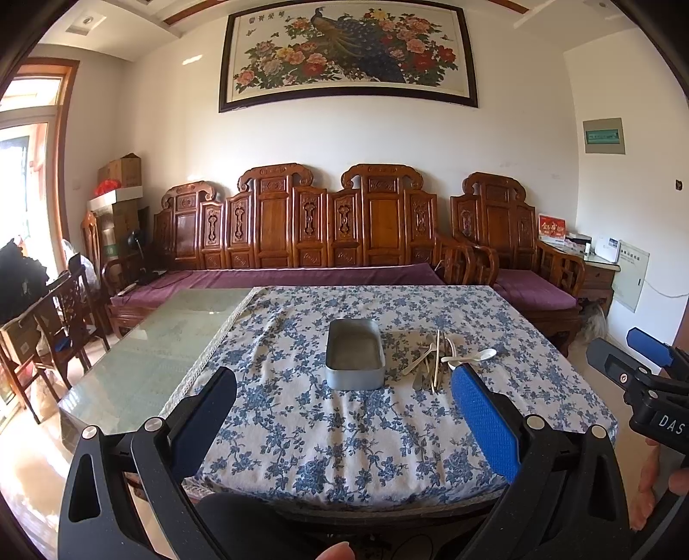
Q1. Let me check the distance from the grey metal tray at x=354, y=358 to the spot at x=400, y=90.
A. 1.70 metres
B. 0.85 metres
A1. A.

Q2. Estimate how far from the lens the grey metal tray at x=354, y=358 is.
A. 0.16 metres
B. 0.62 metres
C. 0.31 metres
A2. B.

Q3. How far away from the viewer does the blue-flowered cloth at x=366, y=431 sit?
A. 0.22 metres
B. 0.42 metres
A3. B.

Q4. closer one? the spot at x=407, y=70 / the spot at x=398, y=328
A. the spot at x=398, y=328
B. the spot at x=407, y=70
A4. A.

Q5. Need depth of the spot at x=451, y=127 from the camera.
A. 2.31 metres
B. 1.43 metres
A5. B.

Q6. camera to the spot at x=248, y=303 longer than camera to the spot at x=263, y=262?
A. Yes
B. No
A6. B.

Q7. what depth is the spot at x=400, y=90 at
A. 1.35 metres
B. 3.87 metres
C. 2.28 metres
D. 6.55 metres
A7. A.

